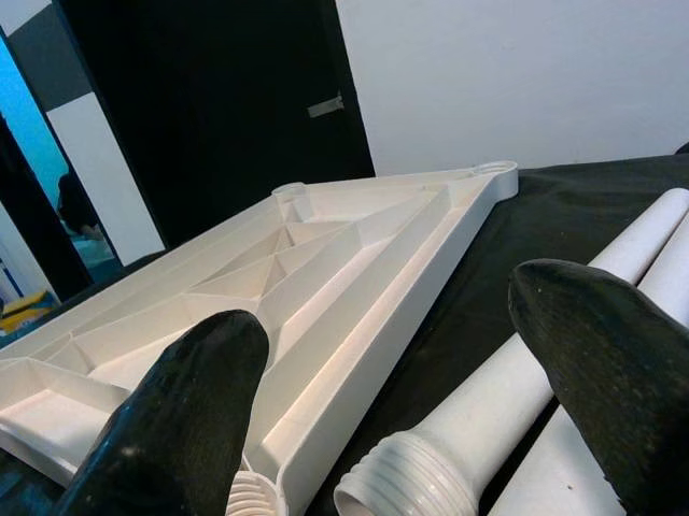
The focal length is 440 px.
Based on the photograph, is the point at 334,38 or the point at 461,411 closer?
the point at 461,411

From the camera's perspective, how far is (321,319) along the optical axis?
0.817ft

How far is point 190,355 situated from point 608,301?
0.070 meters

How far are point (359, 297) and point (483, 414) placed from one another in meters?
0.138

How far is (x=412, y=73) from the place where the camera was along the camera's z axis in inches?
27.41

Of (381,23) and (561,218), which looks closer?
(561,218)

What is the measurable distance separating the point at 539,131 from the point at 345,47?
0.355 meters

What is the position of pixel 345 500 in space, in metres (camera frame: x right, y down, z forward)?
(0.000, 0.080, 0.141)

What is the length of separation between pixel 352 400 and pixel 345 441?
18 millimetres

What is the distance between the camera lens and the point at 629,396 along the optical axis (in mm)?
64

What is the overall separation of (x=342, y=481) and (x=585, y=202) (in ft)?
1.215

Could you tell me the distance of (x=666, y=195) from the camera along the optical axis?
337mm

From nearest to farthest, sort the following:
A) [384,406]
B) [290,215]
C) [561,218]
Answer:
[384,406], [561,218], [290,215]

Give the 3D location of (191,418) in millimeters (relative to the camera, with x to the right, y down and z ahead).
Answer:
(-23, 25, 66)

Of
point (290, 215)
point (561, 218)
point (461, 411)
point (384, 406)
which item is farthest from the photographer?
point (290, 215)

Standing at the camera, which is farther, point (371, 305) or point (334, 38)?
point (334, 38)

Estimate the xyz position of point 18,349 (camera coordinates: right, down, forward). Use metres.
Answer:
(-0.238, 0.071, 0.317)

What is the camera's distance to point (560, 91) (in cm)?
59.3

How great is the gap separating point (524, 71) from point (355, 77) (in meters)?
0.281

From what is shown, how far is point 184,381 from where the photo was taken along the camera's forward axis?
2.70 inches

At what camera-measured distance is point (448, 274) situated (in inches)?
13.09

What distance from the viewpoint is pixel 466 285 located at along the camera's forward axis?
32.2cm

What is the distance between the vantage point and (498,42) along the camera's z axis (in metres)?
0.612
